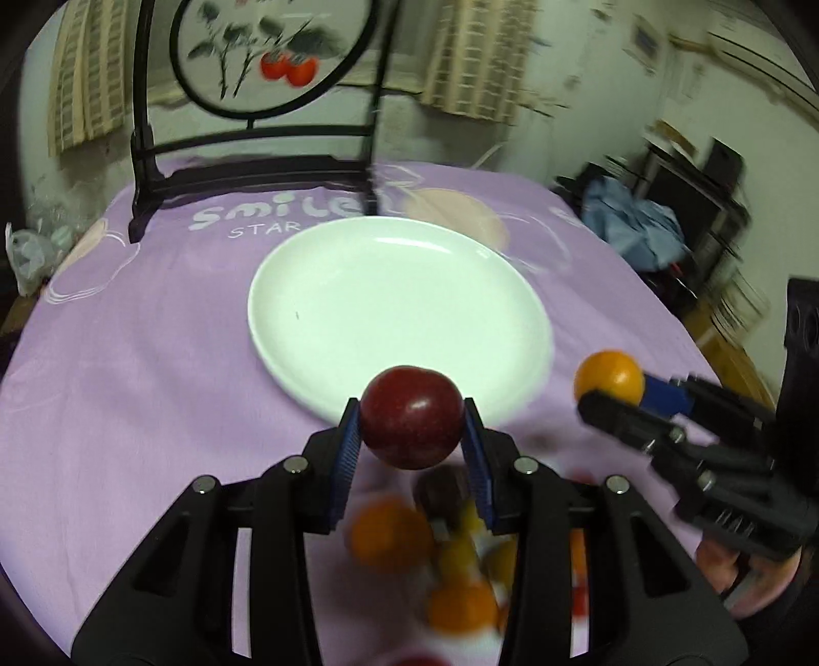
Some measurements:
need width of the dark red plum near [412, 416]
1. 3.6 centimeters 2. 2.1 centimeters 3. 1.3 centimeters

1.

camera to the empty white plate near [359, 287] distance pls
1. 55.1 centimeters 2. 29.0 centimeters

2.

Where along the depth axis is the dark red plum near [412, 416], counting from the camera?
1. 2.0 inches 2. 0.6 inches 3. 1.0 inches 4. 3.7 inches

4.

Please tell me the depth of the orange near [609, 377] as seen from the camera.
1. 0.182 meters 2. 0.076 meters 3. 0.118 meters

3.

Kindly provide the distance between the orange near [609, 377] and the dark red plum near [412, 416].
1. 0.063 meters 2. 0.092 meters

2.

